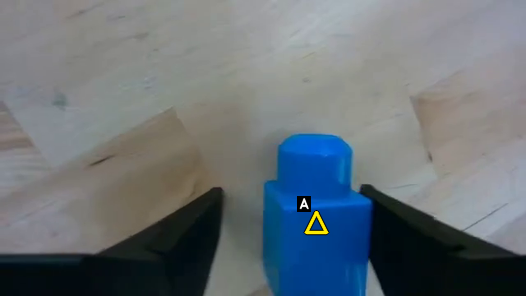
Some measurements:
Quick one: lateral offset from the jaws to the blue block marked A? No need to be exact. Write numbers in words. Six millimetres to the right
